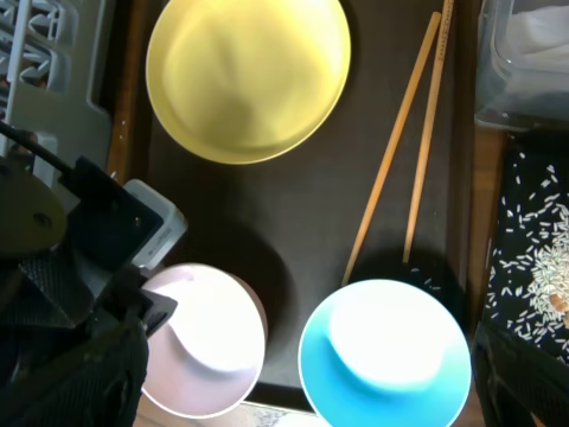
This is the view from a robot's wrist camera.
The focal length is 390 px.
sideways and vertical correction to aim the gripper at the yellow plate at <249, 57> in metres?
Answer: Approximately 0.052 m to the left and 0.054 m up.
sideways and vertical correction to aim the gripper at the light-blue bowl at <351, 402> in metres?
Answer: Approximately 0.035 m to the right and 0.186 m down.
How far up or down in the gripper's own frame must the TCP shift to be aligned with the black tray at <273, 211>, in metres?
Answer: The up/down move of the end effector in its own frame that lines it up with the black tray at <273, 211> is 0.069 m down.
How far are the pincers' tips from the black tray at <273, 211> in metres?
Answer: It measures 0.248 m.
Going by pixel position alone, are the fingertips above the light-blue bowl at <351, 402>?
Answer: Yes.
